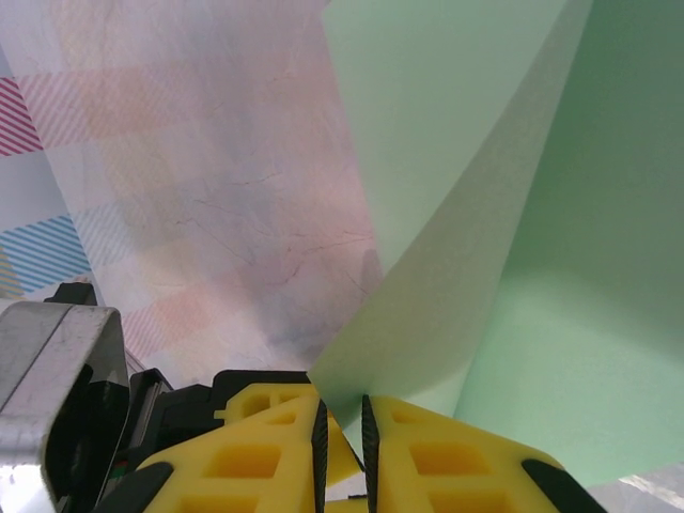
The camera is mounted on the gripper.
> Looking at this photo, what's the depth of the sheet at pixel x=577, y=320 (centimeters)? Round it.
About 10 cm
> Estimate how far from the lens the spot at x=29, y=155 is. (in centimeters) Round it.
About 53 cm
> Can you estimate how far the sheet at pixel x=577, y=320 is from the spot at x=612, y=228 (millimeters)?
About 25 mm
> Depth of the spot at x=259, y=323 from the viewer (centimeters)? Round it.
About 23 cm
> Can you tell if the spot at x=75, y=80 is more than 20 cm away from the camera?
Yes
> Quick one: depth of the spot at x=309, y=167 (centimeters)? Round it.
About 15 cm
